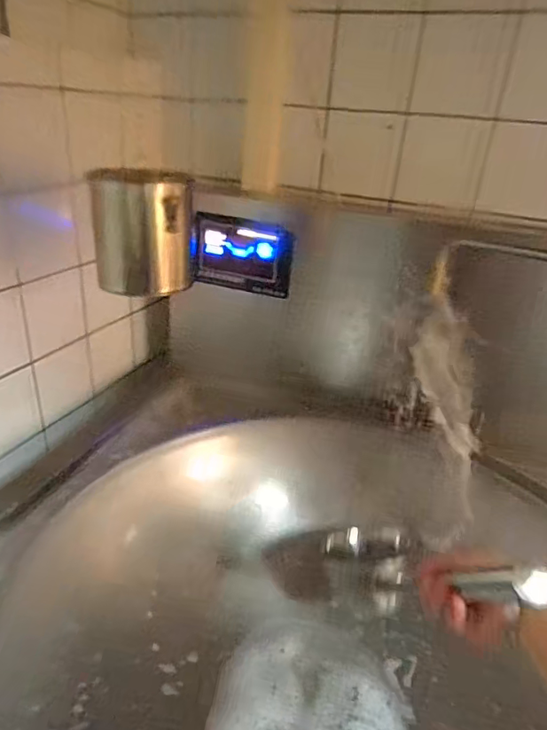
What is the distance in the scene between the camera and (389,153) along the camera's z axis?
0.971 metres

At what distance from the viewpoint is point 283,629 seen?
0.867 meters

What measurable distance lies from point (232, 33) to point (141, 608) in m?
1.087

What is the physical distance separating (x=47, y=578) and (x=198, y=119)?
947 mm

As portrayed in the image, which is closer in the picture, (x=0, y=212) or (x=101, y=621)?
(x=101, y=621)

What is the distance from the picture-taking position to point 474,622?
0.406 metres

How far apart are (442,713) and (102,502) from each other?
1.866 ft

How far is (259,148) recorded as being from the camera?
1.053m

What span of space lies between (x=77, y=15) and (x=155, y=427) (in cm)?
78.9

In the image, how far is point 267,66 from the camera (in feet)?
3.216

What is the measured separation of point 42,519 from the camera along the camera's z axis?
69.9cm

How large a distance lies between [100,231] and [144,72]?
0.570 m

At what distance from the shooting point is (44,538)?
663mm

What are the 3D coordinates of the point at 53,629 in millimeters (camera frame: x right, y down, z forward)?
(-277, 334, 625)

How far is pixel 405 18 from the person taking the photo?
86.7cm

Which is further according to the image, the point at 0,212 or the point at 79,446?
the point at 79,446

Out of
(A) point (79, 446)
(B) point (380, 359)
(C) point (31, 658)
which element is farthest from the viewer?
(B) point (380, 359)

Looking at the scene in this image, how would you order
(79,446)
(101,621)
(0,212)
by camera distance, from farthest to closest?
(79,446)
(0,212)
(101,621)

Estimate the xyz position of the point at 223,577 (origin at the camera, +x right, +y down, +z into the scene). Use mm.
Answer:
(-85, 364, 857)

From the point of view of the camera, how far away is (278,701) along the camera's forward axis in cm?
74.0

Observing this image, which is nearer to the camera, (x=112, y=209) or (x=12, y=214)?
(x=112, y=209)

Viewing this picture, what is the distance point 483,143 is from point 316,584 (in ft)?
2.686

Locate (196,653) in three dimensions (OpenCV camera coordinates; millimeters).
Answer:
(-122, 455, 787)
